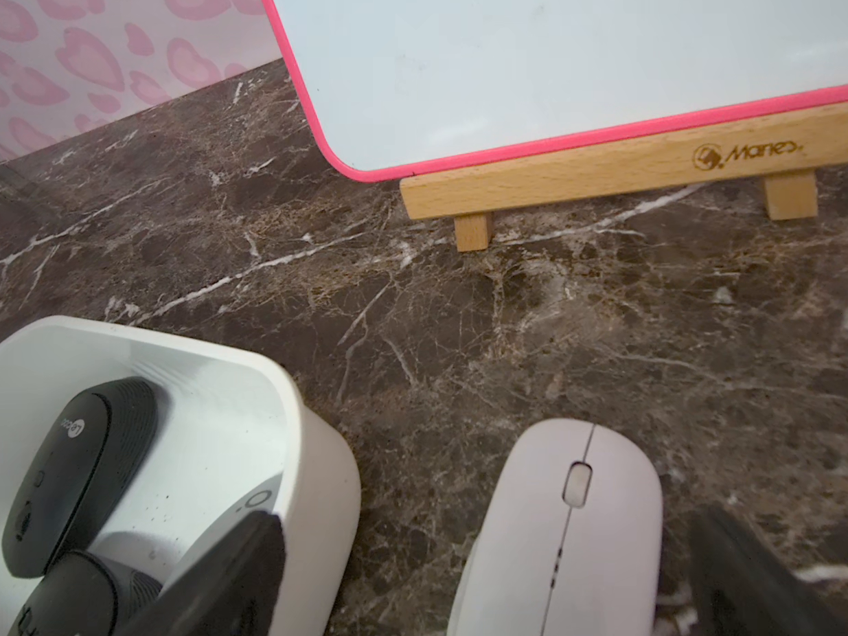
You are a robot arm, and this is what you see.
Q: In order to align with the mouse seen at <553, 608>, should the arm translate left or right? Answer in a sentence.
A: The mouse seen at <553, 608> is positioned to the gripper's right.
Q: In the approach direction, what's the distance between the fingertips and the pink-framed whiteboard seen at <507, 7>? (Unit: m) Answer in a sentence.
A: The forward offset of the pink-framed whiteboard seen at <507, 7> from the gripper's fingertips along the gripper's axis is 0.155 m.
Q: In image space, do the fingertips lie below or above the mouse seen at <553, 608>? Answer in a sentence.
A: The fingertips appear above the mouse seen at <553, 608> in the camera image.
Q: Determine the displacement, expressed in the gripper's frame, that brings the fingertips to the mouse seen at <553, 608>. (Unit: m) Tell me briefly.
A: Go 0.022 m right, 0.060 m down and 0.021 m forward.
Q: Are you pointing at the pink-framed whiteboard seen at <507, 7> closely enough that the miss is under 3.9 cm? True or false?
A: false
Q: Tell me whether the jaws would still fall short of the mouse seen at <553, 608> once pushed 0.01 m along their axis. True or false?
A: true
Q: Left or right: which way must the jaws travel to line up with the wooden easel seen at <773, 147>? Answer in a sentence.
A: Horizontally, the wooden easel seen at <773, 147> is offset from the gripper to the right.
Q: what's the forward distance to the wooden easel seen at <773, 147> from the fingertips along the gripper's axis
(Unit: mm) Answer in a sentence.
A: The remaining forward travel before the fingers are even with the wooden easel seen at <773, 147> is 114 mm.
